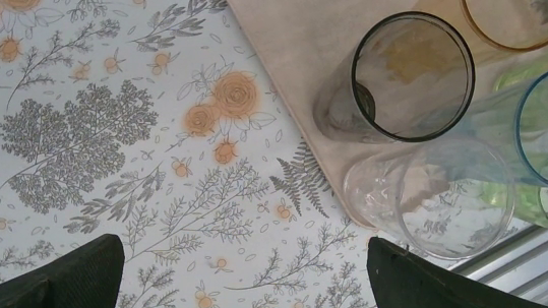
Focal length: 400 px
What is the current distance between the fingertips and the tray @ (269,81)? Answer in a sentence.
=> The distance separating the tray @ (269,81) from the fingertips is 0.272 m.
